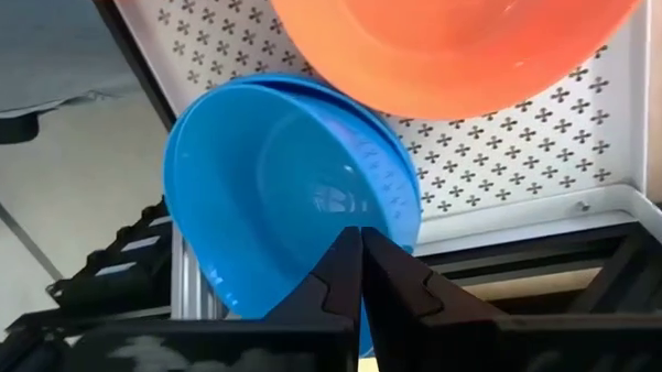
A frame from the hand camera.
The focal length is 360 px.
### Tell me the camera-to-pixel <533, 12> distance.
about 5.6 inches

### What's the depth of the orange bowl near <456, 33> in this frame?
about 6.1 inches

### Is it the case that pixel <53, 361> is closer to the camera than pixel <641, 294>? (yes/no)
no

